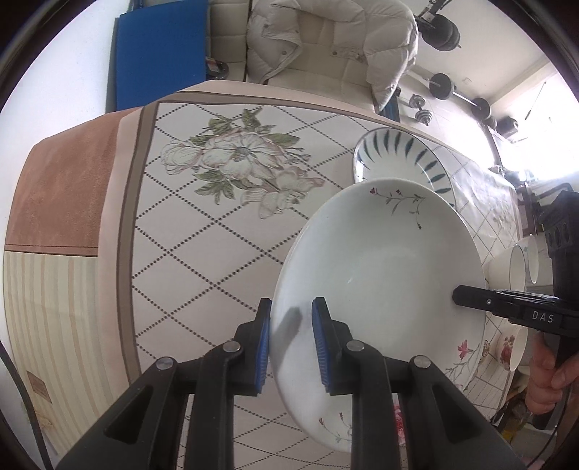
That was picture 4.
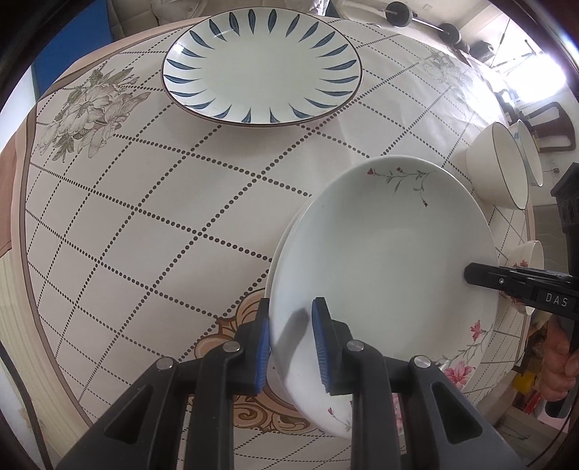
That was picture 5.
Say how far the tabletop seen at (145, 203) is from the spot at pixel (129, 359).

14.2 cm or so.

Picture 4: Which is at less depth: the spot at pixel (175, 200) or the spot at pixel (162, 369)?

The nearer one is the spot at pixel (162, 369).

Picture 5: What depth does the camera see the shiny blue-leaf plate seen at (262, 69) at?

Somewhere near 16.0 cm.

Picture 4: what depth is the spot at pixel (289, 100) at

Depth: 26.1 cm.

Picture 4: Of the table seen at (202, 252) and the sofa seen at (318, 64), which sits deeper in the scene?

The sofa is more distant.

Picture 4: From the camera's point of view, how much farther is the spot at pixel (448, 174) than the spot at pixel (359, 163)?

That's about 5.3 cm.

